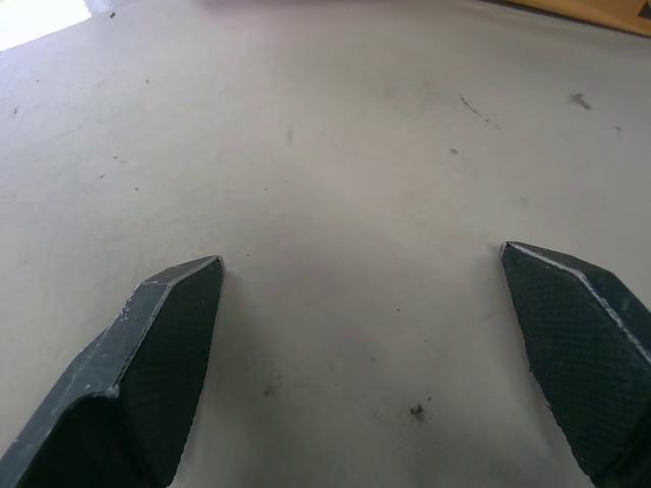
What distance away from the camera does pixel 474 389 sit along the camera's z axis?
8.8cm

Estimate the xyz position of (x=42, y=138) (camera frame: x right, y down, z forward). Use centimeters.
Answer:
(-9.5, -3.6, 13.2)

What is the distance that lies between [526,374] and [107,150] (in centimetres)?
13.6

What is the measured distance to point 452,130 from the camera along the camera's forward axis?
0.430 feet

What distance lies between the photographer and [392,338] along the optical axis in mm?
94

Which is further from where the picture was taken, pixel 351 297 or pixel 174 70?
pixel 174 70

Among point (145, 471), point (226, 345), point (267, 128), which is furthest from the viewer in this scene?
point (267, 128)

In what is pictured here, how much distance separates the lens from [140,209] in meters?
0.116

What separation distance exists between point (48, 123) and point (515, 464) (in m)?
0.170

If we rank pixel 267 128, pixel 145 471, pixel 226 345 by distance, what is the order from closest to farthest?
pixel 145 471 → pixel 226 345 → pixel 267 128

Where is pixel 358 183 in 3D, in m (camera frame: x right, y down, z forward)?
(0.010, -0.019, 0.121)

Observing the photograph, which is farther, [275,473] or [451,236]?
[451,236]

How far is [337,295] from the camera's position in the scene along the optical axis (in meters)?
0.099

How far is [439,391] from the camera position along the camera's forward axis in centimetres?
8.8

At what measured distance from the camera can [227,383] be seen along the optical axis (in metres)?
0.089

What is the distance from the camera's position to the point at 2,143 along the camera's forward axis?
0.131 metres

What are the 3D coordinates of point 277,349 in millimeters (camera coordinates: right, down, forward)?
(-11, 24, 93)

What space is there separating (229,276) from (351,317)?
0.111 feet

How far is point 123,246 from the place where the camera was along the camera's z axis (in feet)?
0.358

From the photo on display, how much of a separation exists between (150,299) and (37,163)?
9.0 centimetres

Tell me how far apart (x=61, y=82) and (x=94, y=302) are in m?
0.098

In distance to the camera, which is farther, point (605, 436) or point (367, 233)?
point (367, 233)

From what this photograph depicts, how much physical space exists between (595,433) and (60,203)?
0.459 feet
